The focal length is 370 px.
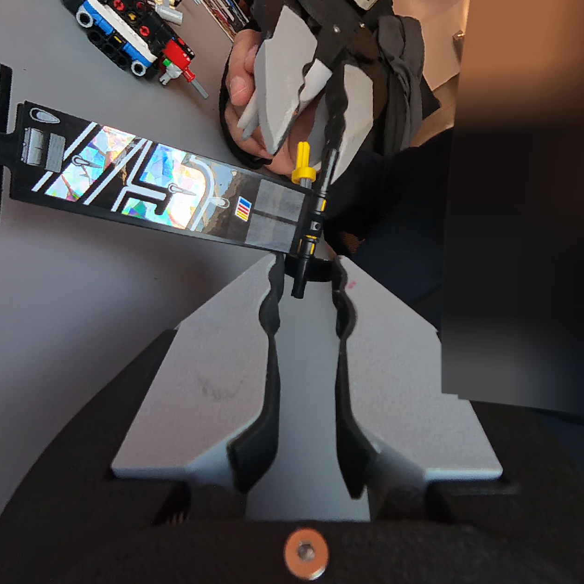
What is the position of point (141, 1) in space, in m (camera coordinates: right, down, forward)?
(-0.082, -0.161, 0.212)

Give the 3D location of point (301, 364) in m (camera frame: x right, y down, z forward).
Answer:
(0.007, 0.046, 0.237)

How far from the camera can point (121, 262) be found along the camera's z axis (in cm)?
15.6

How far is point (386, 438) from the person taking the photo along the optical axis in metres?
0.068

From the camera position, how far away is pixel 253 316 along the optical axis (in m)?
0.099

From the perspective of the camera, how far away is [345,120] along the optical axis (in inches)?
7.91

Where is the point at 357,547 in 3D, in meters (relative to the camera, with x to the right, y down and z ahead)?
(0.009, 0.035, 0.050)

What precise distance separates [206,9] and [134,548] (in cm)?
54.7

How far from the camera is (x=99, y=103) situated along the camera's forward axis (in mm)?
194

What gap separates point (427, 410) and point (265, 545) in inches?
1.55

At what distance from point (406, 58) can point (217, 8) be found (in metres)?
1.018

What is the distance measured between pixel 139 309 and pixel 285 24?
0.560ft

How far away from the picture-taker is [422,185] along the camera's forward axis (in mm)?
375

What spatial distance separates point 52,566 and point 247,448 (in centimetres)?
3.1

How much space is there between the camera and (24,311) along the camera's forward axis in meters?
0.116

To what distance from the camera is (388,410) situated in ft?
0.240

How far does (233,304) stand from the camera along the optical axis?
0.104m
